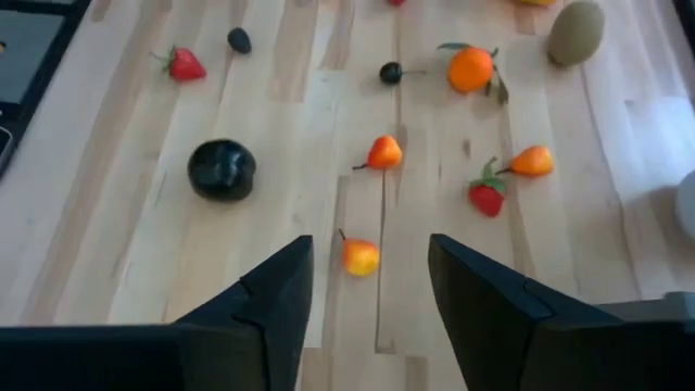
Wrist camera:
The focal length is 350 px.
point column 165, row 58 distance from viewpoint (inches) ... 15
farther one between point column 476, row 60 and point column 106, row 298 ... point column 476, row 60
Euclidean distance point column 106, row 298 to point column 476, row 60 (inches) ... 16
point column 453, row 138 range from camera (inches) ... 14
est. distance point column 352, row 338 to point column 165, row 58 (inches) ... 14
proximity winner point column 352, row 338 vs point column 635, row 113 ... point column 352, row 338
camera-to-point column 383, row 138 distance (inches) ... 13
